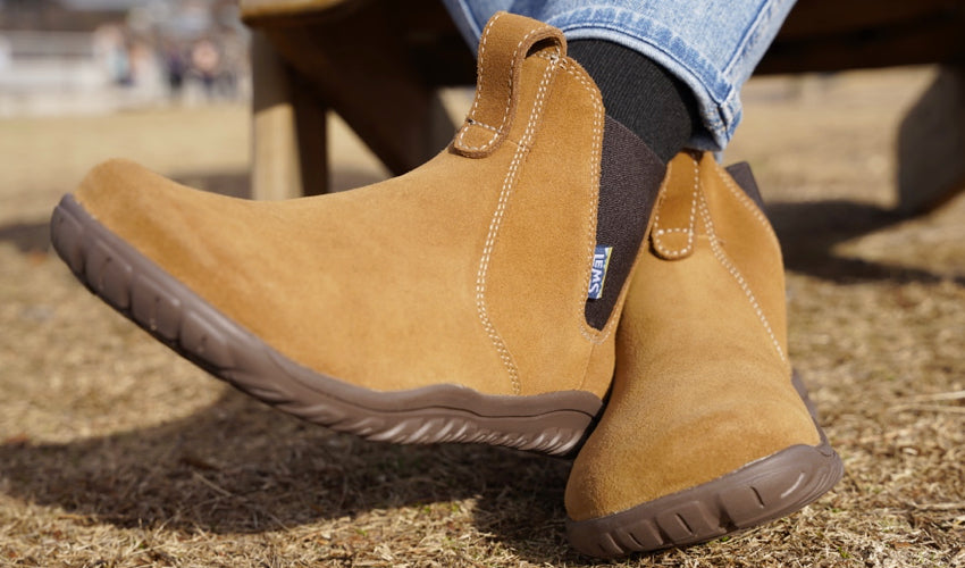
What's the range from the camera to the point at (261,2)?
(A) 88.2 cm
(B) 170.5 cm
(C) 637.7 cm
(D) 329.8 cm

A

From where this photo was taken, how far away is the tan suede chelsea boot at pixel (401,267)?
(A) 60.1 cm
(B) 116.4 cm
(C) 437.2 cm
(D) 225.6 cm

A

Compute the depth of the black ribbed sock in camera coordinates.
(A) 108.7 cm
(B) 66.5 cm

B

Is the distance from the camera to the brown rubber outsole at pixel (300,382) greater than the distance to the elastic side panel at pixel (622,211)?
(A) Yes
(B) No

B

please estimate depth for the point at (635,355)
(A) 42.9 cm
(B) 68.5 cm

B

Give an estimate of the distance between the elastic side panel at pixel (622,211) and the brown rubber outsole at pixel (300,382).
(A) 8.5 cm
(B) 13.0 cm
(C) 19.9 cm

C

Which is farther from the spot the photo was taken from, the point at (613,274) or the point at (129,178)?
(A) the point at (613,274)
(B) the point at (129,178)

A

